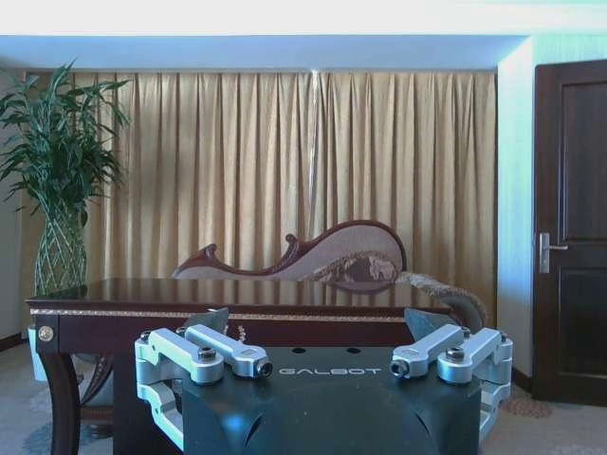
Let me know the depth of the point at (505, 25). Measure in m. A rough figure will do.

2.31 m

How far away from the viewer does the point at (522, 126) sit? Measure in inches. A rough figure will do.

95 in

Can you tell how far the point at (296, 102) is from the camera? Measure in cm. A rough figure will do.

314 cm

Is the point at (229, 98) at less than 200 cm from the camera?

no

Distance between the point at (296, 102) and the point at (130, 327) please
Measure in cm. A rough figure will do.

256 cm

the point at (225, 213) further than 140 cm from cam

yes

